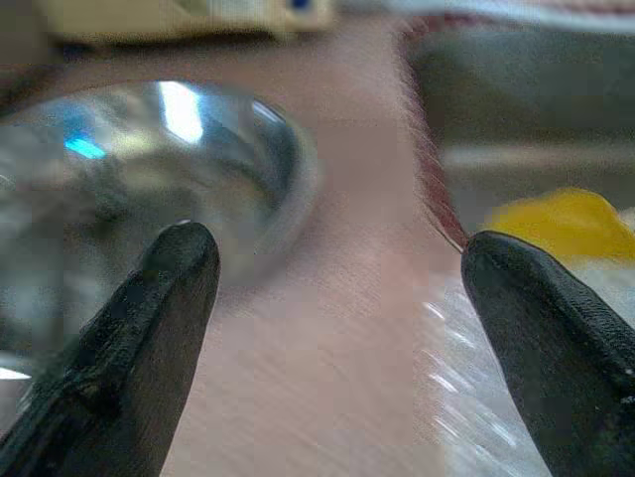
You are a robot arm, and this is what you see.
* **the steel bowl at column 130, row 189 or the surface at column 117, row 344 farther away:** steel bowl at column 130, row 189
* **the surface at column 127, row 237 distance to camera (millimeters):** 186
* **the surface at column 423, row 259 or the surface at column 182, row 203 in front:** surface at column 423, row 259
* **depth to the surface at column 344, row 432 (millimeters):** 122
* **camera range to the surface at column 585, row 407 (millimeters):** 61
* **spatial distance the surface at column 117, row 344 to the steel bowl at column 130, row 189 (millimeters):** 168
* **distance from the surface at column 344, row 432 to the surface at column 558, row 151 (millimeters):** 433
